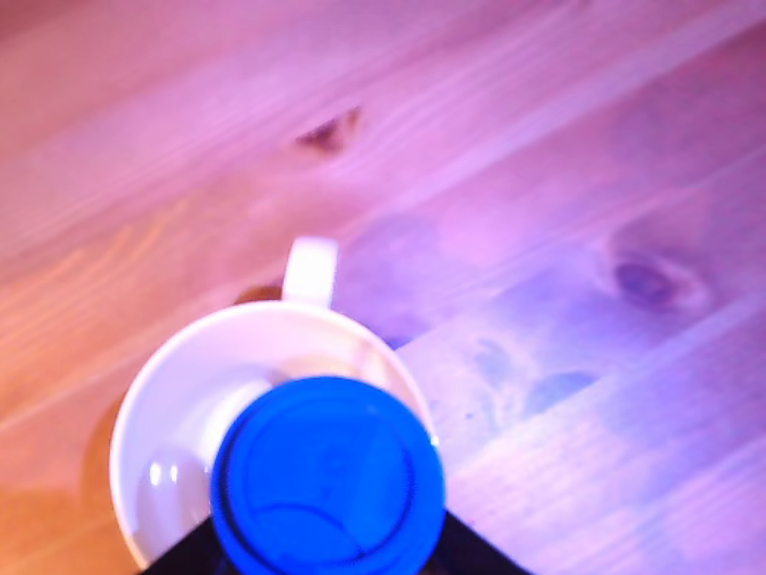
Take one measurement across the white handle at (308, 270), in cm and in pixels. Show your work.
Real size ~ 1.4 cm
Edges: (287, 266), (334, 275)
Apparent size = sqrt((334 - 287)**2 + (275 - 266)**2) = 48 px
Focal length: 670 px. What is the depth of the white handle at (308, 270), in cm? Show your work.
Depth = focal length * real size / apparent size = 670 * 1.4 / 48 = 19.5 cm
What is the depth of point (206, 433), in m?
0.229
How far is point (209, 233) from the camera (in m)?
0.259
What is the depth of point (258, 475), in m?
0.094
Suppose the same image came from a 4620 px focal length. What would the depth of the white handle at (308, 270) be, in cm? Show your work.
Depth = focal length * real size / apparent size = 4620 * 1.4 / 48 = 134.8 cm
